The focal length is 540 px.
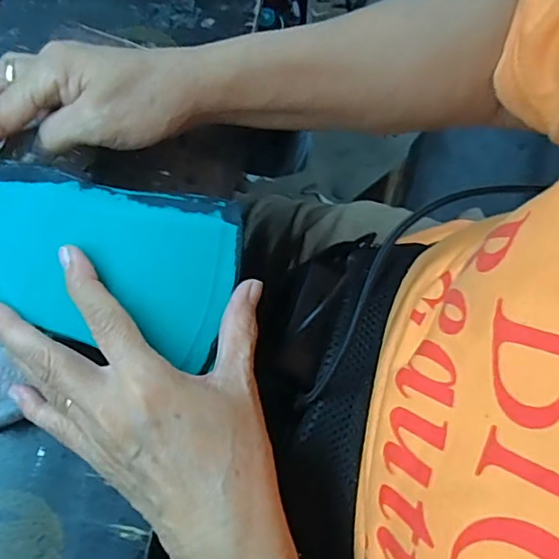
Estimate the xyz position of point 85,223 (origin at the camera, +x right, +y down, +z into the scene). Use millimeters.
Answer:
(-103, -29, 275)

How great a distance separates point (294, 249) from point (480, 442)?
12.23 inches

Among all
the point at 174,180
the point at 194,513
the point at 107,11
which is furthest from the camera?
the point at 107,11

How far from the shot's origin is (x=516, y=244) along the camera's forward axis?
24.9 centimetres

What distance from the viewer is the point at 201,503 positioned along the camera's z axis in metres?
0.230

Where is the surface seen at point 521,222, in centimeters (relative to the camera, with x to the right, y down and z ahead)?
(10.3, -2.4, 25.5)

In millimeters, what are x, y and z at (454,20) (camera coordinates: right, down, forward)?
(96, -146, 329)

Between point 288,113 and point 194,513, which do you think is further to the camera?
point 288,113

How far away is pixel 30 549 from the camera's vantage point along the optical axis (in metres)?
0.289

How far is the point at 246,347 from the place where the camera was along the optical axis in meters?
0.271

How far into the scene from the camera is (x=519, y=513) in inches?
7.96

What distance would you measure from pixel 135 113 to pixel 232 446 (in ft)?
0.565

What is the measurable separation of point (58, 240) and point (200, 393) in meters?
0.112

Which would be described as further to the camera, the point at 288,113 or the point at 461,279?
the point at 288,113

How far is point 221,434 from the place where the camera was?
236 mm

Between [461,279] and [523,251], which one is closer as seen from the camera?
[523,251]

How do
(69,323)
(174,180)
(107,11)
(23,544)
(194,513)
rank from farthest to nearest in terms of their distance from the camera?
(107,11) → (174,180) → (23,544) → (69,323) → (194,513)

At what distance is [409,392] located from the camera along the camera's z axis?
26.1cm

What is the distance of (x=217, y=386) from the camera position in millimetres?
253

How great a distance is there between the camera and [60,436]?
0.848 ft

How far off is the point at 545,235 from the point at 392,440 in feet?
0.356

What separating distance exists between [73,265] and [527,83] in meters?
0.262

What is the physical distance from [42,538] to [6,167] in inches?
8.31
